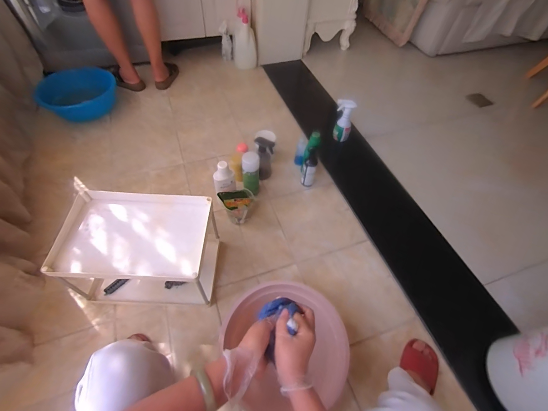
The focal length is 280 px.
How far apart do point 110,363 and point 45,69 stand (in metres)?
1.753

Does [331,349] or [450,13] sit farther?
[450,13]

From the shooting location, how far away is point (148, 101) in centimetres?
151.3

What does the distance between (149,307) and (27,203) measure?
2.124ft

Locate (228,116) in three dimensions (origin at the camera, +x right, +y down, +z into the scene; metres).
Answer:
(-0.251, -0.494, 1.523)

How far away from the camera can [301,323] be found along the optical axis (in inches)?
18.03

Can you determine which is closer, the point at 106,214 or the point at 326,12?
the point at 106,214

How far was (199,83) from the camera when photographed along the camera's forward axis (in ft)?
5.429

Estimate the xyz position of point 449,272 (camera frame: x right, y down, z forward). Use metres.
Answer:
(0.663, 0.253, 1.043)

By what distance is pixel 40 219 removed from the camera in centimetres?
102.2

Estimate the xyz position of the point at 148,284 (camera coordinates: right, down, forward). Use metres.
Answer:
(-0.407, 0.258, 0.893)

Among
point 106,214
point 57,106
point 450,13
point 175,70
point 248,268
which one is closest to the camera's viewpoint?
point 106,214

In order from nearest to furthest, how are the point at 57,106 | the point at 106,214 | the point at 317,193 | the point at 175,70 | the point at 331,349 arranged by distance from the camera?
1. the point at 331,349
2. the point at 106,214
3. the point at 317,193
4. the point at 57,106
5. the point at 175,70

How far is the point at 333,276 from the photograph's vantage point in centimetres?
94.9

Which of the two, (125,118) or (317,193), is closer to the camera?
(317,193)

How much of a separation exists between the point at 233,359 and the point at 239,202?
0.627 meters

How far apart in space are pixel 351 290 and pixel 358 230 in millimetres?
244

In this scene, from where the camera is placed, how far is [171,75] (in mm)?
1609

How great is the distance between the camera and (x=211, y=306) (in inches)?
34.35

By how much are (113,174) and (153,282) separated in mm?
553

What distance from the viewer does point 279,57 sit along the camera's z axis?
1.800m

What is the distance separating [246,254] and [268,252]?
7.9 centimetres

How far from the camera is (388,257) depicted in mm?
1222
